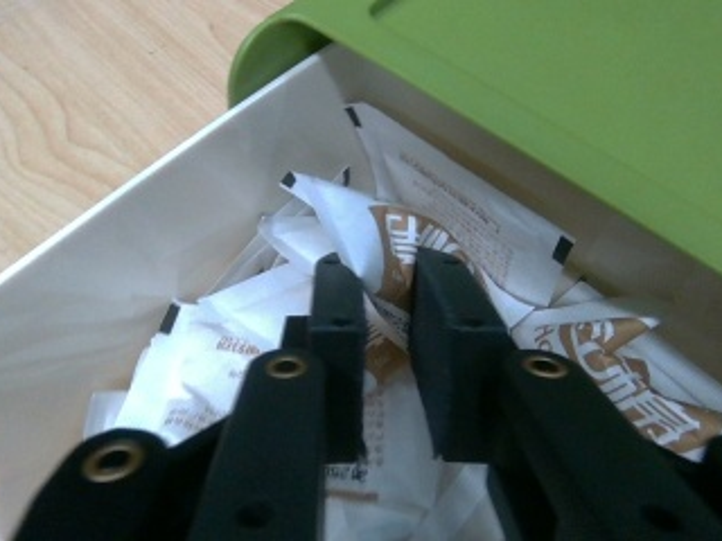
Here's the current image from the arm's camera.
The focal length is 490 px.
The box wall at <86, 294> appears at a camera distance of 0.102 m.
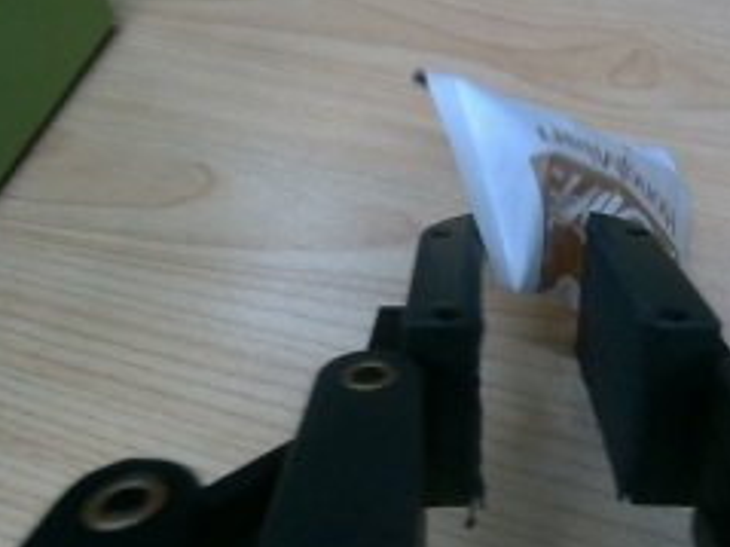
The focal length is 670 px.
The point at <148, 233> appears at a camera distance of 0.155 m.
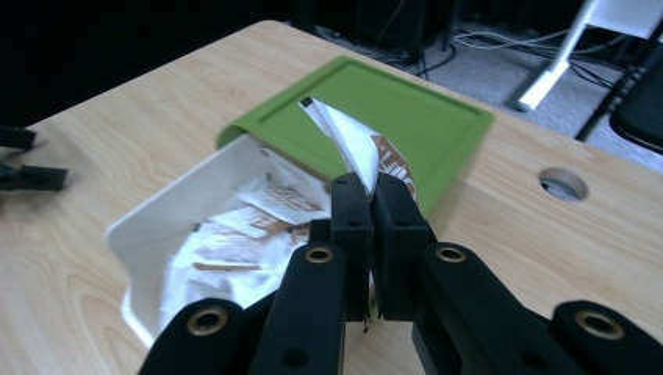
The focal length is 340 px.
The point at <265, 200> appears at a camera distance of 0.248 m.
